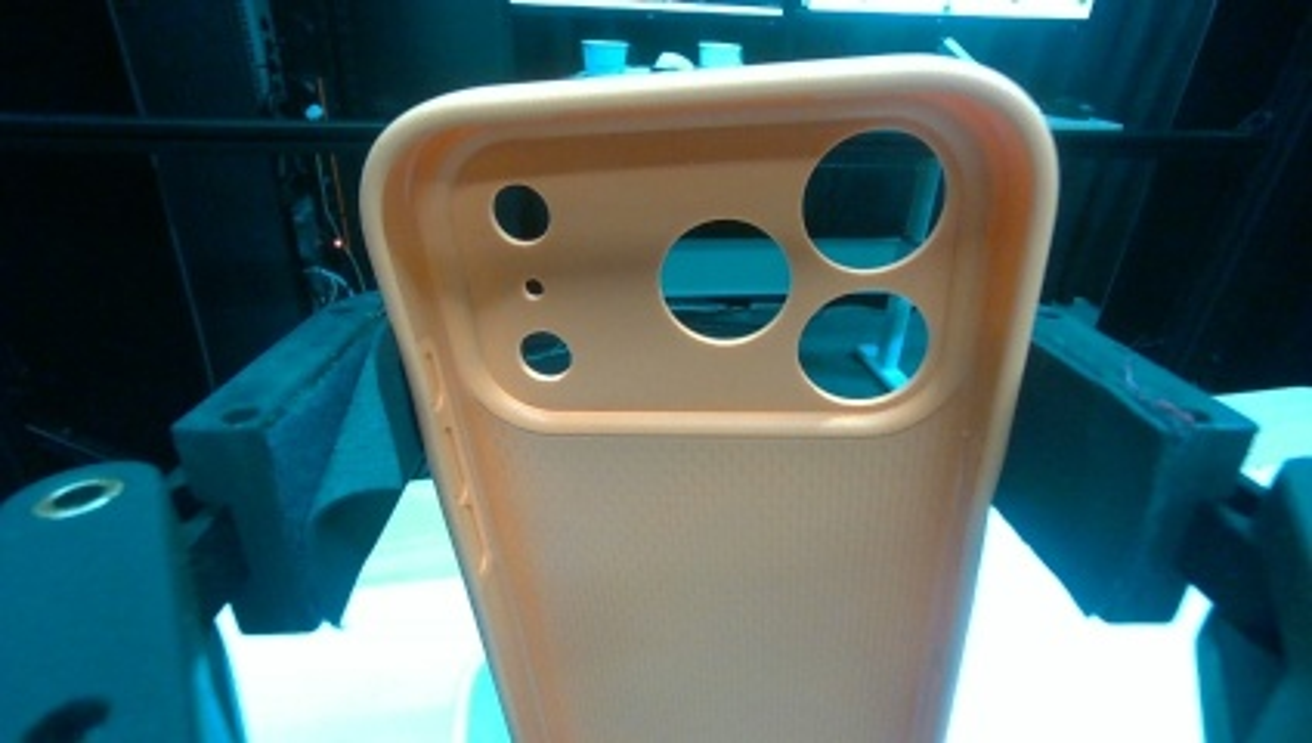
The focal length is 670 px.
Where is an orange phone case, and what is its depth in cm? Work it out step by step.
Location: (713, 465)
Endpoints: (416, 400), (1013, 400)
Apparent size = 1013 - 416 = 597 px
Real size ≈ 7.5 cm
Depth = focal length · real size / apparent size = 670 · 7.5 / 597 = 8.4 cm
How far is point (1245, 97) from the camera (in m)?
1.167
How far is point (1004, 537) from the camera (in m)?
0.345
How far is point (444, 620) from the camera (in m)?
0.281
